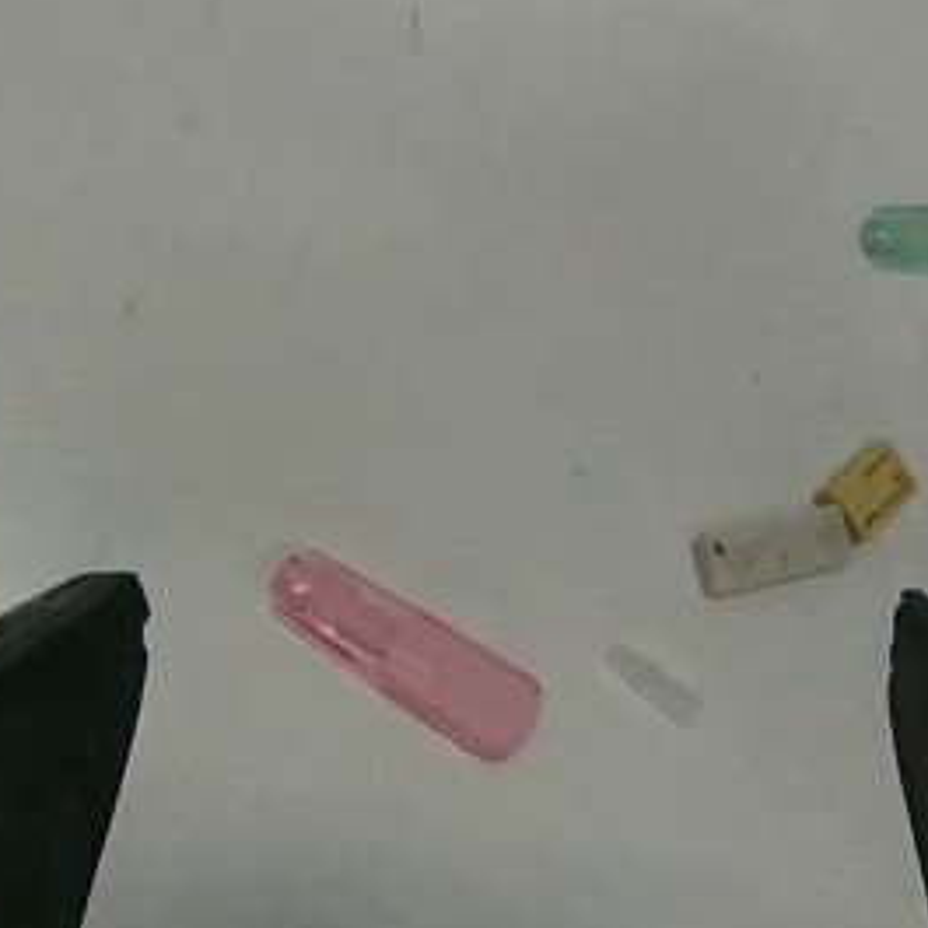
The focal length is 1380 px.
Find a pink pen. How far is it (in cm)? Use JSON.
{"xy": [428, 667], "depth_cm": 38.6}
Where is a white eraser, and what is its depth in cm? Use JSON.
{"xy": [786, 544], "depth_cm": 44.6}
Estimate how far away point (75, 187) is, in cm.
38.3
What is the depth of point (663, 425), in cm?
44.8
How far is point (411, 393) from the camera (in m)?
0.413
